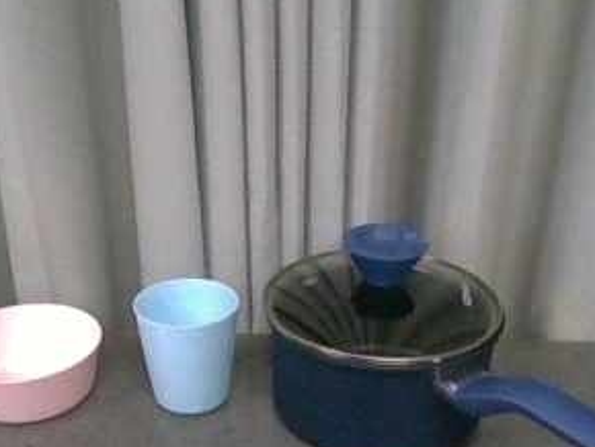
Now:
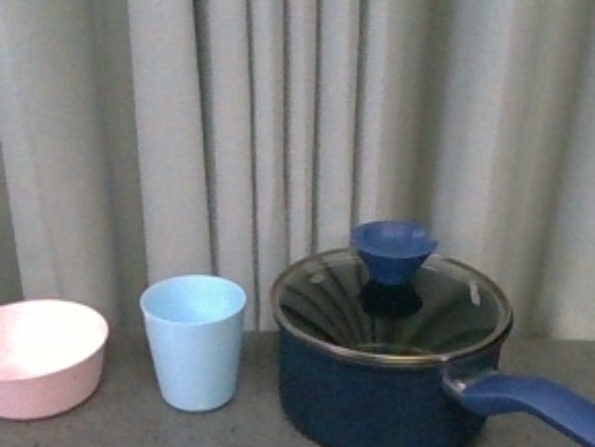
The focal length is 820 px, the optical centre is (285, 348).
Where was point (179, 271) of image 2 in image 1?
[172, 274]
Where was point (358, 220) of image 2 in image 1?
[350, 221]
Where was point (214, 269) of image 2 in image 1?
[207, 272]
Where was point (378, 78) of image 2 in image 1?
[369, 81]
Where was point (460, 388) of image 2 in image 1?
[452, 389]
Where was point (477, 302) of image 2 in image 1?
[469, 303]
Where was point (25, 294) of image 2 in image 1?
[18, 298]
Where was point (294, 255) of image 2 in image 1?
[287, 257]
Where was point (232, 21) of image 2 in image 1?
[224, 24]
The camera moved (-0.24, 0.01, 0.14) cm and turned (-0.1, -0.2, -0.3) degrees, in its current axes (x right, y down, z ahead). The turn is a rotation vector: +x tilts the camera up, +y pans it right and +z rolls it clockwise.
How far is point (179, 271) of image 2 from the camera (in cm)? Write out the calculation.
Same point in image 1: (172, 274)
Lens distortion: small
With the camera's turn undone = (172, 274) rotated by (0.1, 0.2, 0.3) degrees = (175, 272)
Parallax in x = 175 - 179 = -4 px, too small to triangulate
Depth: about 67.5 cm
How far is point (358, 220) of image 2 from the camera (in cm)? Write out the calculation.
Same point in image 1: (350, 221)
Lens distortion: small
With the camera's turn undone = (350, 221) rotated by (0.1, 0.2, 0.3) degrees = (354, 220)
Parallax in x = 354 - 358 = -4 px, too small to triangulate
Depth: about 65.2 cm
